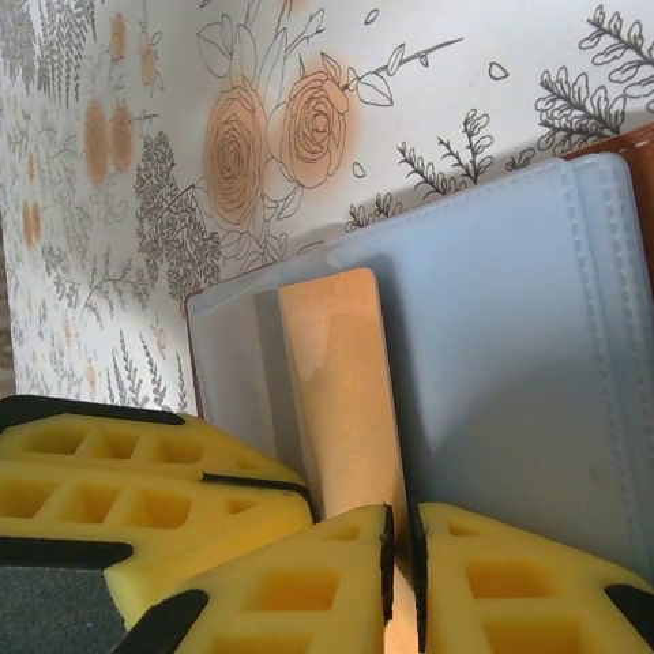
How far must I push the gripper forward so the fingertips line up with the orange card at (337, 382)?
19 millimetres
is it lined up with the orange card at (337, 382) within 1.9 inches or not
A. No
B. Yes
B. Yes
